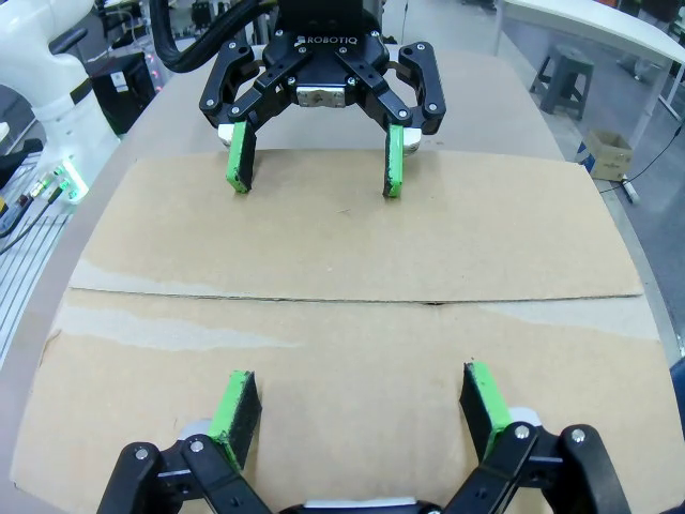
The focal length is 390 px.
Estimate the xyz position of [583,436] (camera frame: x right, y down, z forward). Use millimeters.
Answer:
(72, 51, 93)

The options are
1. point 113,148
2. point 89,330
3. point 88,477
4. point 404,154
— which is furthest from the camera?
point 113,148

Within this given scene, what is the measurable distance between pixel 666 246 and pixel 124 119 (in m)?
2.79

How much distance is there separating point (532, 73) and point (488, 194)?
2.74 metres

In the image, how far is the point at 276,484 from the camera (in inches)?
5.31

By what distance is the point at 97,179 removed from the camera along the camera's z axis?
416mm

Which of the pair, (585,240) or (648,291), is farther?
(648,291)

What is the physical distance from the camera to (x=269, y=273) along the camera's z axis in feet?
0.65

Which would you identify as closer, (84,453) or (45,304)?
(84,453)

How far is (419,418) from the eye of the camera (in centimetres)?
15.2

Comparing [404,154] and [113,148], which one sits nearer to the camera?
[404,154]

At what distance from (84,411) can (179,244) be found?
0.355ft

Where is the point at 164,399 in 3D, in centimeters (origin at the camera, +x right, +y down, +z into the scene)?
(-8.2, 6.2, 15.7)

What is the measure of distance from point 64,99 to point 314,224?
1.740 feet

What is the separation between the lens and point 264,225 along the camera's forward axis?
218 mm

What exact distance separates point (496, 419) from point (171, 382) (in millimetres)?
139

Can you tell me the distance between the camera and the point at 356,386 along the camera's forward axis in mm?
162

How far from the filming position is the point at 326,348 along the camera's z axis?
0.17 m

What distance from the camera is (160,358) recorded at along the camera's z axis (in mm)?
170

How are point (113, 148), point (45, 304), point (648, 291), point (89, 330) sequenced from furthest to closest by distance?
1. point (648, 291)
2. point (113, 148)
3. point (45, 304)
4. point (89, 330)

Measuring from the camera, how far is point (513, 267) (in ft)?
0.64

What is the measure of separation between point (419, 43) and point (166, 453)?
0.866 ft

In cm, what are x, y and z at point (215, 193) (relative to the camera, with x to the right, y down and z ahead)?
(-8.2, -4.6, 23.7)
